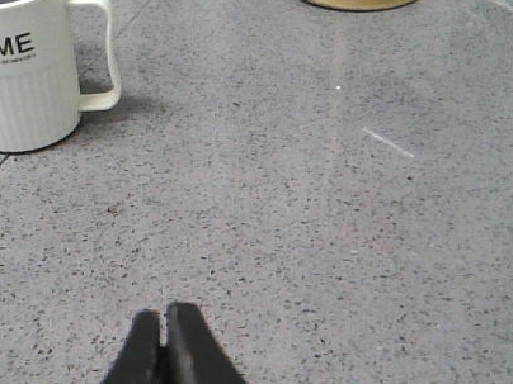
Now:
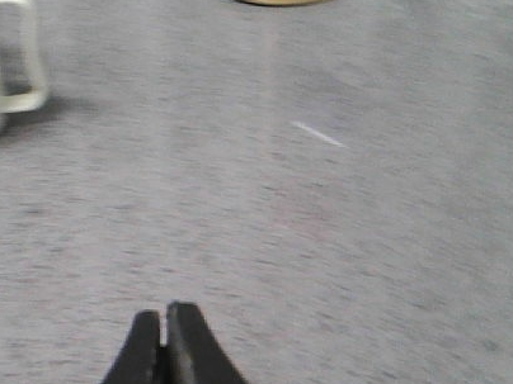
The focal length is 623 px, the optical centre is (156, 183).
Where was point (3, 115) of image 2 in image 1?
[81, 113]
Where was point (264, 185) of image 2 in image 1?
[338, 198]
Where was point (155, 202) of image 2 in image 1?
[229, 208]
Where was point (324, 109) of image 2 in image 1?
[399, 122]
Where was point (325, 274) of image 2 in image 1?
[400, 292]
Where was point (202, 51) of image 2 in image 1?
[275, 55]
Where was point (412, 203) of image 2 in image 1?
[489, 225]
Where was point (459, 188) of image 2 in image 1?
out of view
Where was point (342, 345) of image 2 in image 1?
[417, 365]
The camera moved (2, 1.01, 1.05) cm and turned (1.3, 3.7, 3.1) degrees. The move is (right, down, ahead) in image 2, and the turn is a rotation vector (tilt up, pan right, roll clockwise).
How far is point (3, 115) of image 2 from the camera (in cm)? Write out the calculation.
Match in image 1: (81, 113)
Lens distortion: small
Without the rotation = (81, 113) rotated by (-1.3, -3.7, -3.1) degrees = (37, 132)
Shift in x = 37 - 3 = 34 px
Pixels from centre = 37 - 156 = -119 px
Depth = (focal length × move right - pixels from centre × move ahead) / shift = (623 × 2 - (-119) × 1.05) / 34 = (1246 - (-124.95)) / 34 = 1370.95 / 34 = 40.3 cm
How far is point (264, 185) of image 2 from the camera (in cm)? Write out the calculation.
Match in image 1: (338, 198)
Lens distortion: small
Without the rotation = (338, 198) rotated by (-1.3, -3.7, -3.1) degrees = (296, 203)
Shift in x = 296 - 264 = 32 px
Pixels from centre = 296 - 156 = 140 px
Depth = (focal length × move right - pixels from centre × move ahead) / shift = (623 × 2 - 140 × 1.05) / 32 = (1246 - 147) / 32 = 1099 / 32 = 34.3 cm
